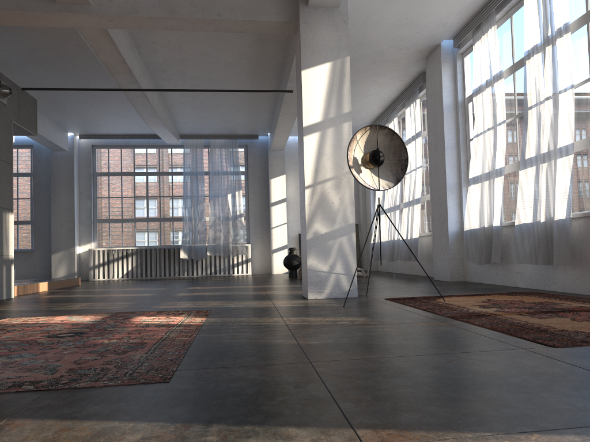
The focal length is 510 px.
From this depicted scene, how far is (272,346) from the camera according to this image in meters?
2.90

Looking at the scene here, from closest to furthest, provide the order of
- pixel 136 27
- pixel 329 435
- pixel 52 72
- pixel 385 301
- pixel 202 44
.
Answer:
1. pixel 329 435
2. pixel 385 301
3. pixel 136 27
4. pixel 202 44
5. pixel 52 72

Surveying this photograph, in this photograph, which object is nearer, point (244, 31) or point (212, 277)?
point (244, 31)

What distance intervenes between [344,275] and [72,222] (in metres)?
10.3

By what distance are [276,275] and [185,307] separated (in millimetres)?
7559

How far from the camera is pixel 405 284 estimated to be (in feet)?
26.6

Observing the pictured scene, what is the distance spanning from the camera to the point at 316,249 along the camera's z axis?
5942mm

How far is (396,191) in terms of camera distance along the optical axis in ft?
38.8

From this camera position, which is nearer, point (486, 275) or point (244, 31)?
point (244, 31)

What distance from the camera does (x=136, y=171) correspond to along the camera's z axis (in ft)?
46.9

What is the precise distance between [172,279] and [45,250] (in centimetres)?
397

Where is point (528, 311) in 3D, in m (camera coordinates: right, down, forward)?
(1.69, 0.64, 4.09)

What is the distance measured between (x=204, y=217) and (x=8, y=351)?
11.3m

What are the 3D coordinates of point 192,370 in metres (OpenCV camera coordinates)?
(-0.57, 0.64, 2.35)

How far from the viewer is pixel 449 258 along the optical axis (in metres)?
8.35

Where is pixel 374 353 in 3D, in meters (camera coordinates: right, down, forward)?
(0.30, 0.62, 2.61)

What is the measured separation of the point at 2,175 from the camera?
750cm

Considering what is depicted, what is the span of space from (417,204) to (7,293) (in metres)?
7.30

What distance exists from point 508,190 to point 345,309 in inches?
145

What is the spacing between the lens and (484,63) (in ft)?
24.8

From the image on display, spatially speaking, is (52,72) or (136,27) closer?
(136,27)

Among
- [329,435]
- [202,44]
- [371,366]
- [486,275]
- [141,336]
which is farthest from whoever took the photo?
[202,44]

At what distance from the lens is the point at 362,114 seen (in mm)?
12757
